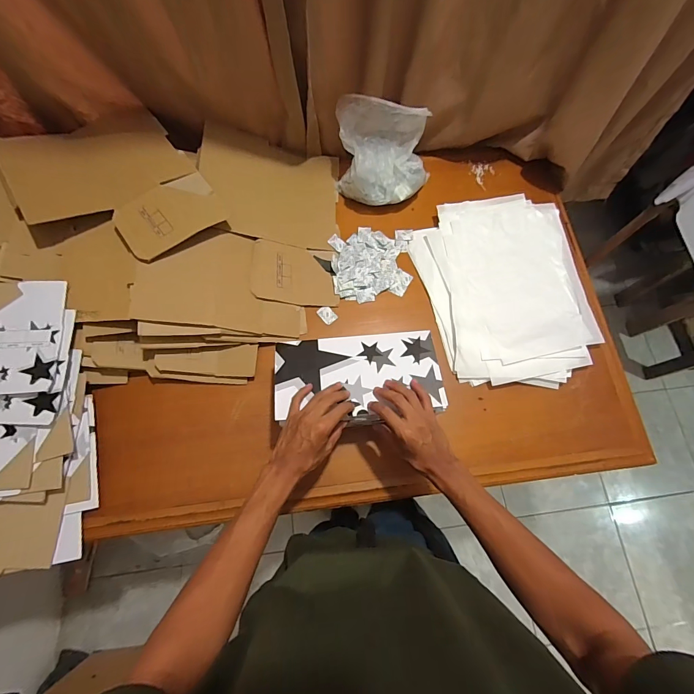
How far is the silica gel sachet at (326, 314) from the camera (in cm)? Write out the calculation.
Opposite edges: (320, 307), (333, 322)
Actual size ≈ 4.2 cm
Apparent size = √((333 - 320)² + (322 - 307)²) = 20 px
Focal length ≈ 360 px
Distance from the camera = focal length · actual size / apparent size = 360 · 4.2 / 20 = 75.6 cm
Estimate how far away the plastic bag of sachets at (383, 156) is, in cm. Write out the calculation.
Opposite edges: (383, 99), (383, 206)
Actual size ≈ 23.2 cm
Apparent size = 206 - 99 = 107 px
Distance from the camera = focal length · actual size / apparent size = 360 · 23.2 / 107 = 78.1 cm
